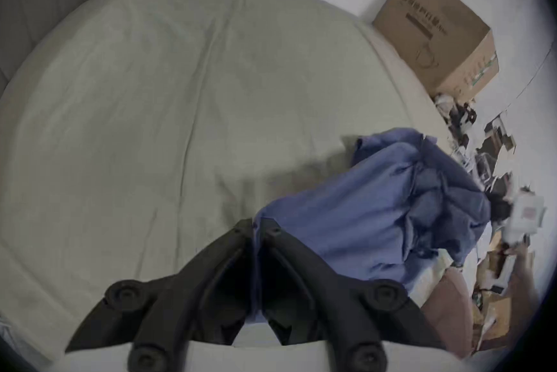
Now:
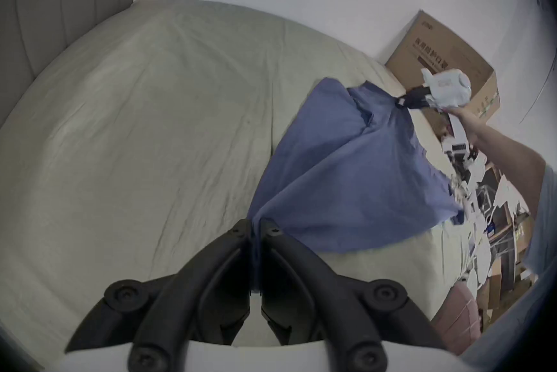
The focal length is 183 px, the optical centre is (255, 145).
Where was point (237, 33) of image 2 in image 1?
[193, 0]
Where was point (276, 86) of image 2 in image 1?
[224, 43]
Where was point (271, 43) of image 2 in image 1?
[230, 4]
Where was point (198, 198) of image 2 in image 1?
[119, 168]
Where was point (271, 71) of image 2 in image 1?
[221, 30]
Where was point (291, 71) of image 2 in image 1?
[247, 27]
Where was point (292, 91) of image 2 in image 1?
[244, 46]
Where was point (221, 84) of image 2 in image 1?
[161, 50]
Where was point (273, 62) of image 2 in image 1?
[227, 21]
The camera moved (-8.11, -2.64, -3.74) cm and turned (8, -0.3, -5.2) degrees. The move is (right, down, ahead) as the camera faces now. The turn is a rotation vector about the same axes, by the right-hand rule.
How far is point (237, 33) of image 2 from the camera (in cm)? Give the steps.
Same point in image 1: (193, 0)
Lens distortion: too large to triangulate
Depth ≈ 46.5 cm
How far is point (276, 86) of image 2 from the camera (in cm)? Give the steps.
Same point in image 1: (224, 43)
Lens distortion: too large to triangulate
Depth ≈ 35.4 cm
